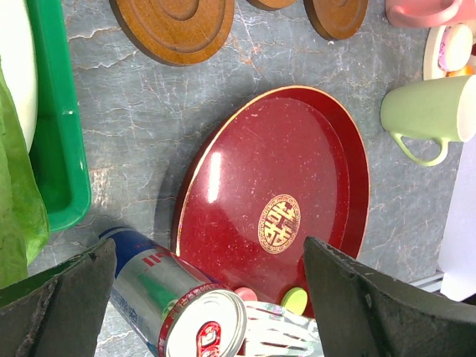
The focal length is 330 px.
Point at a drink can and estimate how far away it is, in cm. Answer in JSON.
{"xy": [188, 318], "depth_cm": 15.9}
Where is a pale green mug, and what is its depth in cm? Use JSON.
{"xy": [432, 109], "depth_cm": 41.1}
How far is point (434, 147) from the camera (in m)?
0.608
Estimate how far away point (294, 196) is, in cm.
38.7
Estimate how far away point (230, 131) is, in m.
0.314
